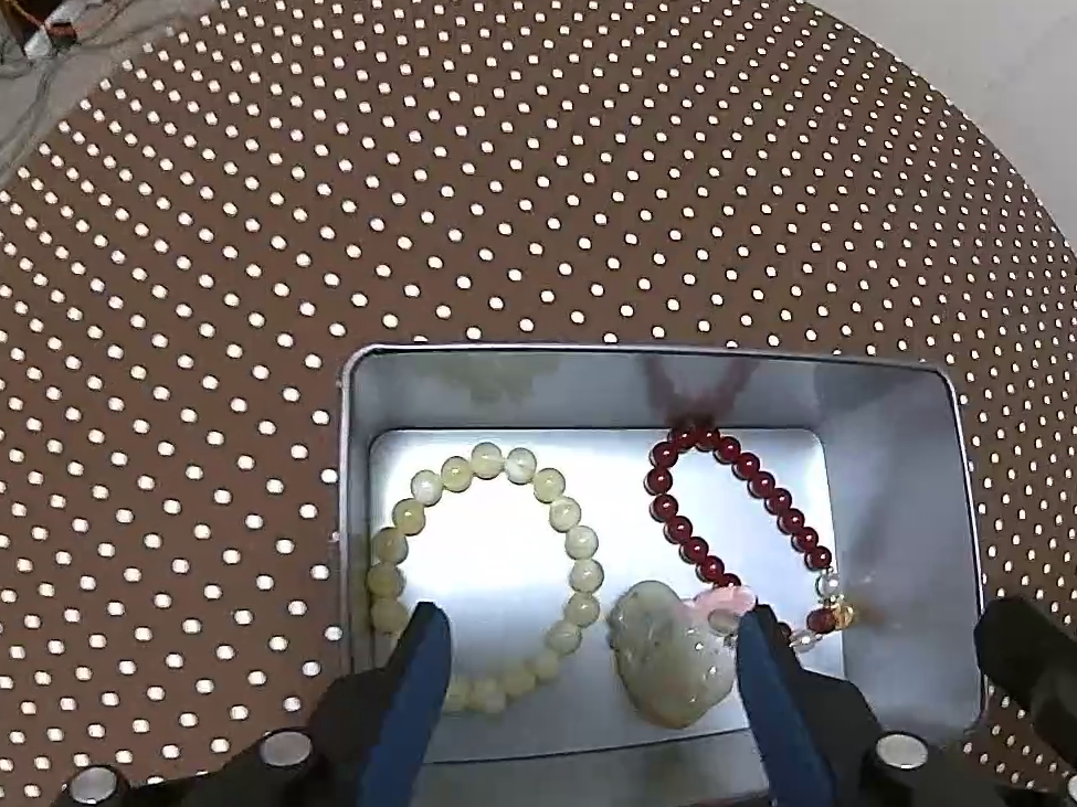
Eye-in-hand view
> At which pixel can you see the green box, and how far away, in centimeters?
not visible
> Is the pale jade pendant small enough across to fit a 1 centimetre opening? Answer yes or no.
no
> Give the pixel coordinates of the round table.
(483, 181)
> I'd like the distance from the camera to the silver tin box at pixel (947, 446).
16.9 centimetres
